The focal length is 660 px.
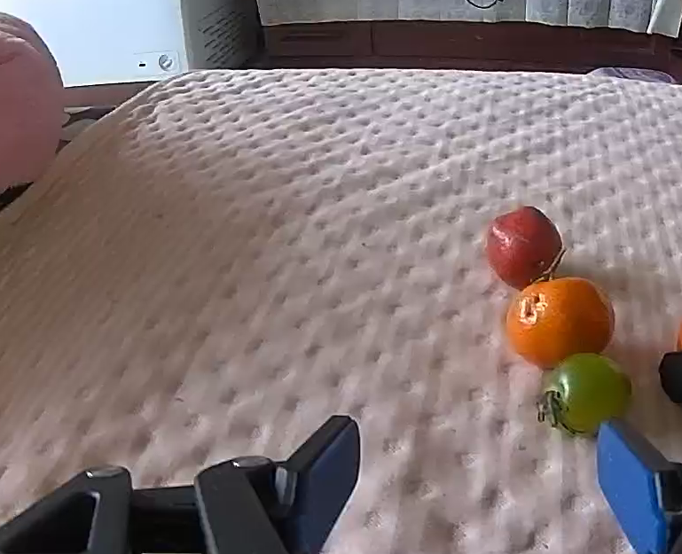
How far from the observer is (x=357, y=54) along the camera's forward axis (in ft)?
5.972

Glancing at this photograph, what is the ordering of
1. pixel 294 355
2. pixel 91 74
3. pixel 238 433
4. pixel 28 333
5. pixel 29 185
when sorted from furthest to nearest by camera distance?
pixel 91 74
pixel 29 185
pixel 28 333
pixel 294 355
pixel 238 433

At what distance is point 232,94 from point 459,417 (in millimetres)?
375

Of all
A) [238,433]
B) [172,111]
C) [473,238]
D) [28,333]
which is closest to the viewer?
[238,433]

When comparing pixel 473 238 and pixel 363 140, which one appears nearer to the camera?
pixel 473 238

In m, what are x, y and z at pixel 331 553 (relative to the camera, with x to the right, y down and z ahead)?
(-0.006, 0.083, 0.188)

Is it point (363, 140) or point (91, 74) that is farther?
point (91, 74)

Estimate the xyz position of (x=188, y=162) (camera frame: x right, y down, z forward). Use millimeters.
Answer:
(-101, -73, 419)

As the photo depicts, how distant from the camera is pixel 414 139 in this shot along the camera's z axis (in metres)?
0.421

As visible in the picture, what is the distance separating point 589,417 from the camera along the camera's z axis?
20.3 cm

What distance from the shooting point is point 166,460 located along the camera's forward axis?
22.5 centimetres

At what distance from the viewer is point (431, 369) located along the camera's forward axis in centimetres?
25.0

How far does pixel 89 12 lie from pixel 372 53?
82.7 cm

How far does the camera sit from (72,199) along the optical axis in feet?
1.291

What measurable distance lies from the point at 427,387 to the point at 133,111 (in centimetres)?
37.1

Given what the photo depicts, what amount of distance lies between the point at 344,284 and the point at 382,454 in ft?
0.330

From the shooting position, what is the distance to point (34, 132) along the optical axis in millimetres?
386

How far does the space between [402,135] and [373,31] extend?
1461mm

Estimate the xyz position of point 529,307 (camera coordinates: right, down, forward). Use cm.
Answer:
(6.7, 1.1, 23.0)

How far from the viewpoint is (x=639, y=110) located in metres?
0.439

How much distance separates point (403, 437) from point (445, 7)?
1.655 meters

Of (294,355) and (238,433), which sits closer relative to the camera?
(238,433)

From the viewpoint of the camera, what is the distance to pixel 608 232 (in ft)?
1.030
